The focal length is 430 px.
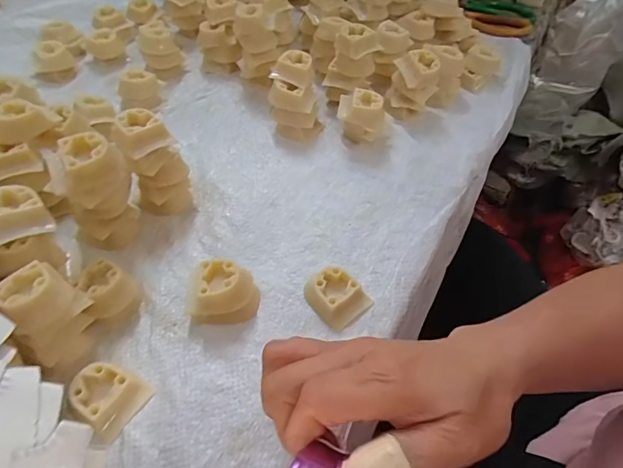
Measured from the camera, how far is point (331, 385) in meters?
0.180

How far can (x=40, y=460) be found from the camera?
19.0 centimetres

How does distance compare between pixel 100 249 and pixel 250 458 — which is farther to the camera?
pixel 100 249

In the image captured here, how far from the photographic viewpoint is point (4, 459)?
0.189m

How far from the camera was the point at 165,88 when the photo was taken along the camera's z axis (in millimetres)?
488

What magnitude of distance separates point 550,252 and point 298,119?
41.37 inches

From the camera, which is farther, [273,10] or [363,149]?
[273,10]

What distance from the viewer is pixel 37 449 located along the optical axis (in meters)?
0.192

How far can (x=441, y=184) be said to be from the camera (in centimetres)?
40.9

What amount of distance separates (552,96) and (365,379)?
115.3cm

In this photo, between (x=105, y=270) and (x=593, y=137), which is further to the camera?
(x=593, y=137)

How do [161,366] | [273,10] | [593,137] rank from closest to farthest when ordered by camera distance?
[161,366]
[273,10]
[593,137]

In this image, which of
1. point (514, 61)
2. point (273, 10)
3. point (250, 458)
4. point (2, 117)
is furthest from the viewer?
point (514, 61)

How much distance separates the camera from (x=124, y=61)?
20.84 inches

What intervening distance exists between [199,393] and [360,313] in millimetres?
123

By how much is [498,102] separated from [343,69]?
0.656 feet

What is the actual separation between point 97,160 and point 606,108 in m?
1.332

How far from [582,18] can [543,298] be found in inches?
43.23

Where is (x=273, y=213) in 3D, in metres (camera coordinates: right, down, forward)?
(-0.033, -0.017, 0.377)

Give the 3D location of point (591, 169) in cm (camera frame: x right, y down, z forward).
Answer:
(78.0, -17.9, 120.2)

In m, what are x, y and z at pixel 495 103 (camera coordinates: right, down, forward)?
(0.215, -0.153, 0.505)

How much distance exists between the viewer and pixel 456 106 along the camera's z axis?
0.490m

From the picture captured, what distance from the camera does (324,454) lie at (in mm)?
177
